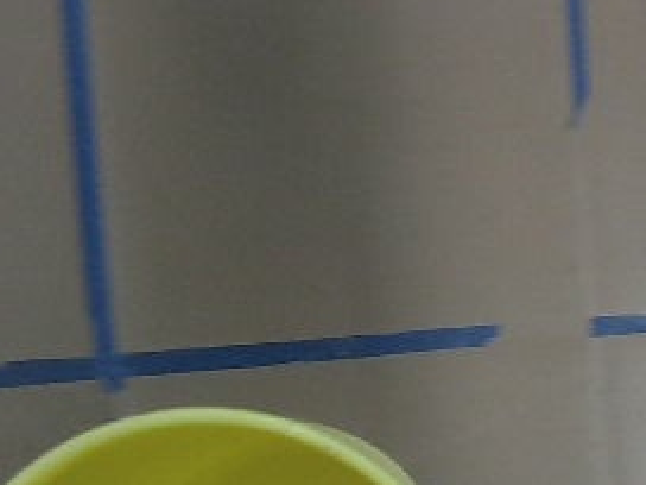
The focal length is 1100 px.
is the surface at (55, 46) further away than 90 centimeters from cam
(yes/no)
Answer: no
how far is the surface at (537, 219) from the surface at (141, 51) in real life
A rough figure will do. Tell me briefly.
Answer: I get 20 centimeters.
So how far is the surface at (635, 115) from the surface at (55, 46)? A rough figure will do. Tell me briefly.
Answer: My estimate is 29 centimeters.
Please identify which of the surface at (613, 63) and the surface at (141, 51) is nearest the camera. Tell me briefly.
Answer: The surface at (141, 51), by the look of it.
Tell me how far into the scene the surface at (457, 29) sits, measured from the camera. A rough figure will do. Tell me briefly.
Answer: Around 52 centimeters.
